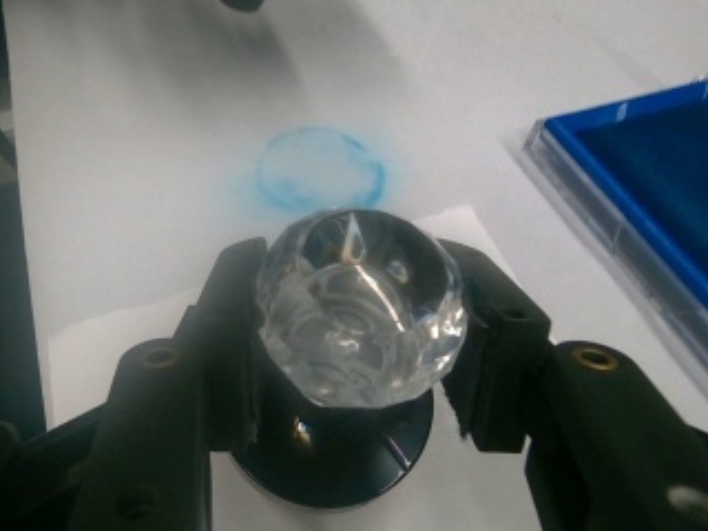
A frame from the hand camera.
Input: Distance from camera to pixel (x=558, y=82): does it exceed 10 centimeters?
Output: Yes.
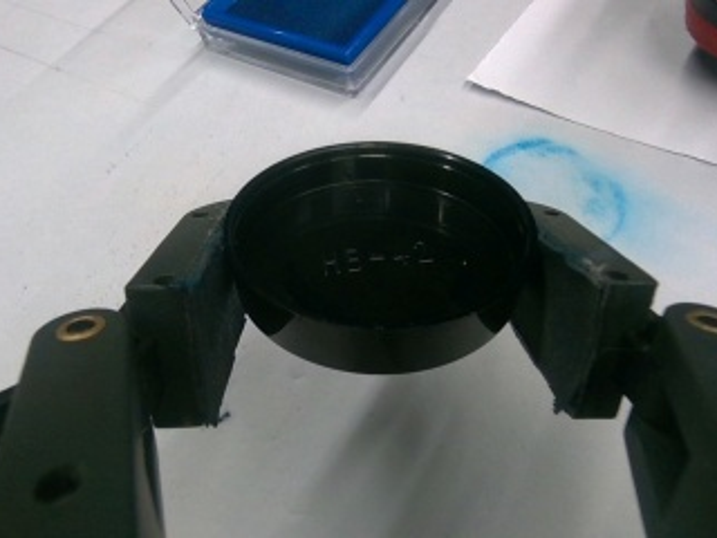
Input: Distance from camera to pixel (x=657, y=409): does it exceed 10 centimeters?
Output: No.
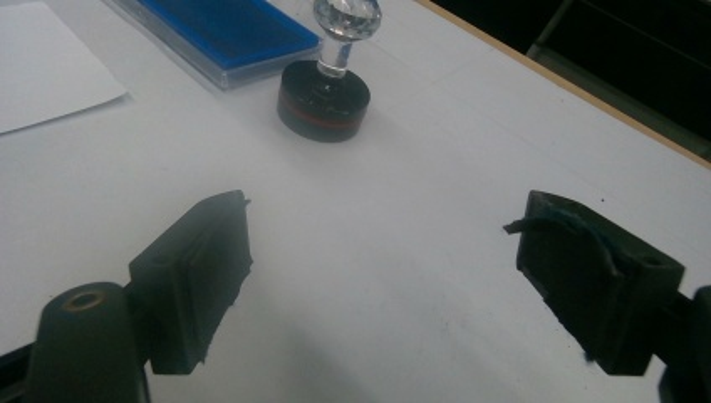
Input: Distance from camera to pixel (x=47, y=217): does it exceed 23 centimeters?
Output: No.
